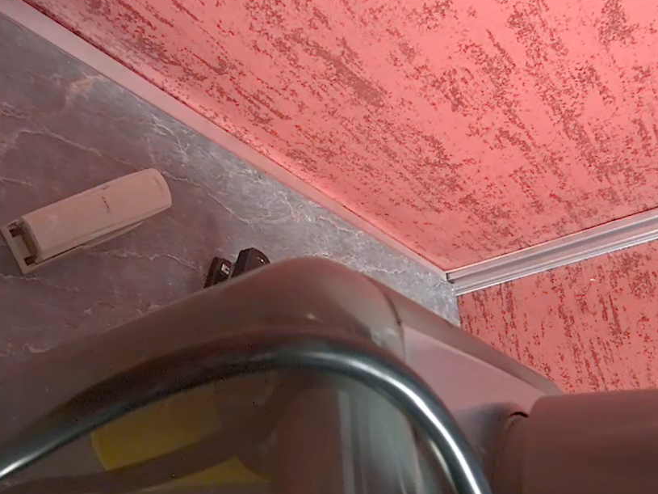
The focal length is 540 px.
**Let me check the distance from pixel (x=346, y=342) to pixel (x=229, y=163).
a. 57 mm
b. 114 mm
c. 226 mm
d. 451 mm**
d

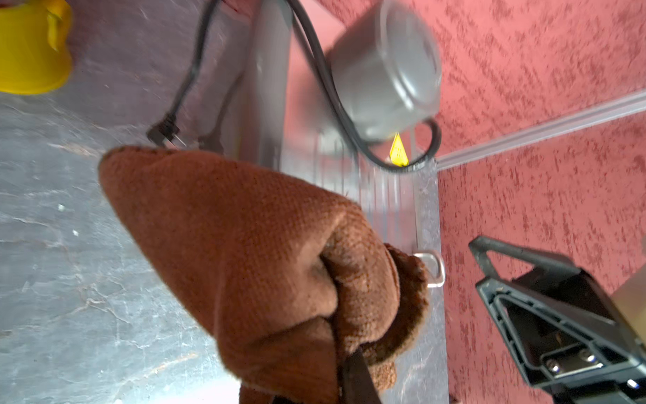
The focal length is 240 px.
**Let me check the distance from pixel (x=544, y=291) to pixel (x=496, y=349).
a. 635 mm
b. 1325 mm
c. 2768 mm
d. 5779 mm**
a

